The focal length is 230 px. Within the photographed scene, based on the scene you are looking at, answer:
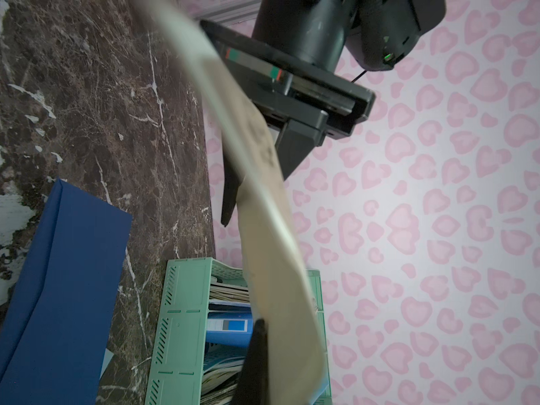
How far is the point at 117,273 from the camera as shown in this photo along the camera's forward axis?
0.310 meters

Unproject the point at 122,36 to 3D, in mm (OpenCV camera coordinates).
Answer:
(-240, -250, 362)

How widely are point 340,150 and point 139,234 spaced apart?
1.646 ft

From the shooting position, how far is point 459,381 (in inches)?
22.45

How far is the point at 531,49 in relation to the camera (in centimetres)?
53.7

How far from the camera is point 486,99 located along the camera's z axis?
55.5 cm

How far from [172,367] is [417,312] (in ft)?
1.895

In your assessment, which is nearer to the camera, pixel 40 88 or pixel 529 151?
pixel 40 88

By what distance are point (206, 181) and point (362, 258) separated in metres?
0.456

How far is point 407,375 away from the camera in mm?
589

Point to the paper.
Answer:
(270, 228)

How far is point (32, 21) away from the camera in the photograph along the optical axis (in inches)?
9.46

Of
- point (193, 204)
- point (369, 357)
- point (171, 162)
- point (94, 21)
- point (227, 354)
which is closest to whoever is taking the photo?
point (94, 21)

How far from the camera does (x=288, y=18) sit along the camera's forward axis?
0.416 feet

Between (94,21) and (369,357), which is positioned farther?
(369,357)

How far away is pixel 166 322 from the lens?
0.376 meters

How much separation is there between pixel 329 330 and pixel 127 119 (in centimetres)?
65.1

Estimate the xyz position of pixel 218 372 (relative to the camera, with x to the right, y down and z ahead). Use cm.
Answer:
(-8.9, 27.2, 38.7)
